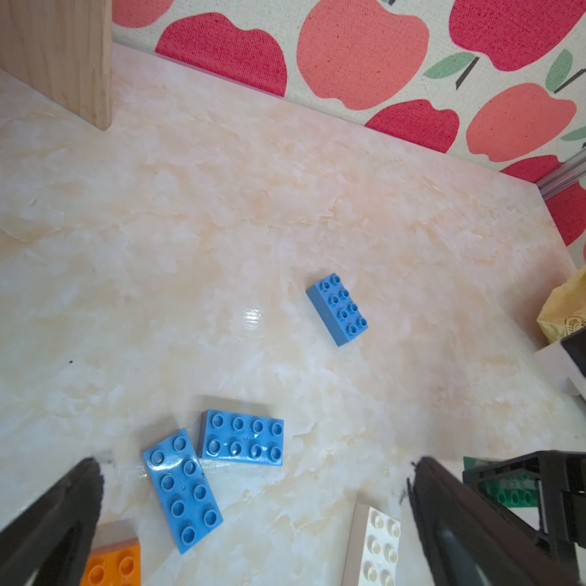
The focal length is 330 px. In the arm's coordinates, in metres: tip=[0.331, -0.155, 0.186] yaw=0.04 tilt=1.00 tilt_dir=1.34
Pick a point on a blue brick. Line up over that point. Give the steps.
Blue brick: at (176, 474)
Where the gripper would land: (174, 469)
Offset right in the image ≈ 0.002 m
Offset up in the image ≈ -0.003 m
Image right, in the arm's axes = (cos(yaw), sin(yaw)) = (cos(0.04), sin(0.04)) = (0.999, 0.040)
Image up, in the arm's axes = (-sin(yaw), cos(yaw)) = (-0.040, 0.999)
Move = offset right * image right + offset up * image up = 0.002 * (0.999, 0.040) + (-0.003) * (-0.040, 0.999) = (0.002, -0.003) m
Target = tip + move = (0.331, -0.155) + (0.002, -0.003) = (0.333, -0.158) m
Length of the move = sqrt(0.002^2 + (-0.003)^2) = 0.004 m
Already lined up (within 0.02 m)? 0.004 < 0.02, so yes
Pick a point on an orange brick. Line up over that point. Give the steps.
Orange brick: at (115, 564)
Where the gripper would land: (174, 469)
Offset right in the image ≈ -0.029 m
Offset up in the image ≈ -0.047 m
Image right, in the arm's axes = (cos(yaw), sin(yaw)) = (cos(0.04), sin(0.04)) = (0.999, 0.040)
Image up, in the arm's axes = (-sin(yaw), cos(yaw)) = (-0.040, 0.999)
Move = offset right * image right + offset up * image up = -0.029 * (0.999, 0.040) + (-0.047) * (-0.040, 0.999) = (-0.027, -0.048) m
Target = tip + move = (0.331, -0.155) + (-0.027, -0.048) = (0.304, -0.203) m
Length of the move = sqrt((-0.027)^2 + (-0.048)^2) = 0.055 m
Already lined up (within 0.02 m)? 0.055 >= 0.02, so no
